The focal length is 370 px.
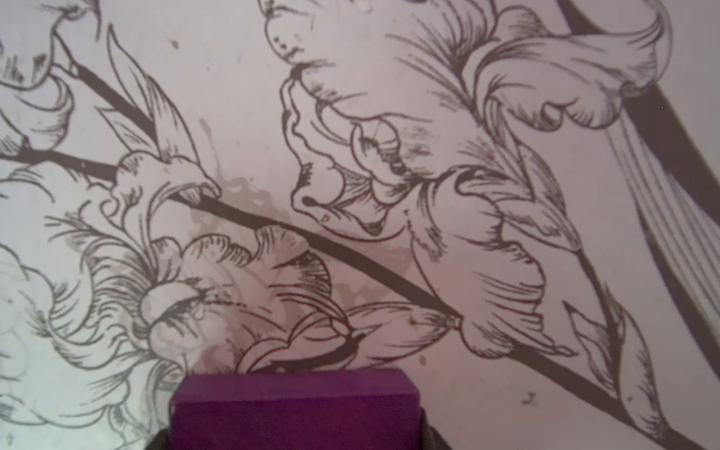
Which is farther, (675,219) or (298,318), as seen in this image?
(675,219)

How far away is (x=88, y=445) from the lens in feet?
0.281

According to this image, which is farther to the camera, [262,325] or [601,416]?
[601,416]

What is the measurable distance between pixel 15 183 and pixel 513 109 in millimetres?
133

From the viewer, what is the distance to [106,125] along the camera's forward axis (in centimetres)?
8.6

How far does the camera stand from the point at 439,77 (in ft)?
0.343

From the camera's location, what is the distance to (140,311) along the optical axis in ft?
0.290

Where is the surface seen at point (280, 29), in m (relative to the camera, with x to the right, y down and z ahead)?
(-0.021, -0.047, 0.096)

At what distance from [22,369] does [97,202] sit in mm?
46

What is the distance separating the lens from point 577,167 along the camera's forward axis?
0.113m

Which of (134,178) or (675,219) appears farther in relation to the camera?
(675,219)

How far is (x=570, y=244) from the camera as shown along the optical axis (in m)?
0.113

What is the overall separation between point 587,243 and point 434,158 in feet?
0.159

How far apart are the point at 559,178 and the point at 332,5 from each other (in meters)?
0.075

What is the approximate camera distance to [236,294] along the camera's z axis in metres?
0.094

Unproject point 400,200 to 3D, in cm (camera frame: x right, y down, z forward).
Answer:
(1.0, -0.6, 10.3)

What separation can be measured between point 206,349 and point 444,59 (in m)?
0.096

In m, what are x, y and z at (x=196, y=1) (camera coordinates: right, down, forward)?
(-0.042, -0.054, 0.091)

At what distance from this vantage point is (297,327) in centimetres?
9.8

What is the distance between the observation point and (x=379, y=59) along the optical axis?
0.332 feet
